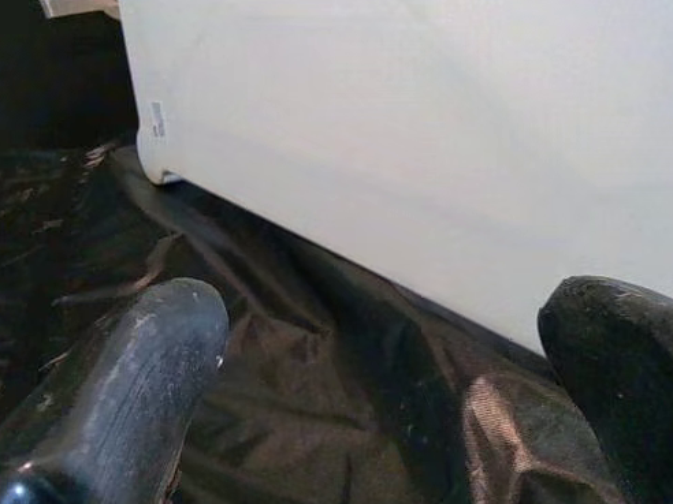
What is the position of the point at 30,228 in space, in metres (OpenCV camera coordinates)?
(-0.222, -0.016, 0.406)

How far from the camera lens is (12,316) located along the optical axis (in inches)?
11.98

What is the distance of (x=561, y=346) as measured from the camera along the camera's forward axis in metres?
0.095

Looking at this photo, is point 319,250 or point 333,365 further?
point 319,250

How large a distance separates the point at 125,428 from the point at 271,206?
12.52 inches

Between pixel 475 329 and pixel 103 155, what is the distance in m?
0.408

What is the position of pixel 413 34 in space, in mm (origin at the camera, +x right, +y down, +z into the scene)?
(34, -94, 247)

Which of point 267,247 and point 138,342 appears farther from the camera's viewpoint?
point 267,247

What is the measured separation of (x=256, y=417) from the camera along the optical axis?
8.89 inches

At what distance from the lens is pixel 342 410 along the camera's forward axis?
0.227m

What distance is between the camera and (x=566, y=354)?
0.304 ft

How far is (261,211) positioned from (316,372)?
166 mm

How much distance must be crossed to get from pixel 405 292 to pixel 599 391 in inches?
8.53

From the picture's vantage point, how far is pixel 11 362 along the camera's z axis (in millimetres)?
269

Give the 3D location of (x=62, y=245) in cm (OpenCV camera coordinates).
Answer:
(-18.5, -0.4, 37.9)

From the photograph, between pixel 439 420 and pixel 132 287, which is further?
pixel 132 287

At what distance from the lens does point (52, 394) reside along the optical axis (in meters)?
0.064

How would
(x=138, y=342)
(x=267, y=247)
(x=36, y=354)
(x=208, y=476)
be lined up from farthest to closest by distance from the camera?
(x=267, y=247) > (x=36, y=354) > (x=208, y=476) > (x=138, y=342)

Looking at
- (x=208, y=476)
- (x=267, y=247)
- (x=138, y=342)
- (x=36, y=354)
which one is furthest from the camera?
(x=267, y=247)

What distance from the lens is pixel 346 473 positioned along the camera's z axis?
0.200 metres

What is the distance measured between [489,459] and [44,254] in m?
0.308

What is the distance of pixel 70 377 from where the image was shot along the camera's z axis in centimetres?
6.6

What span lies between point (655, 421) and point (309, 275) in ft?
0.833
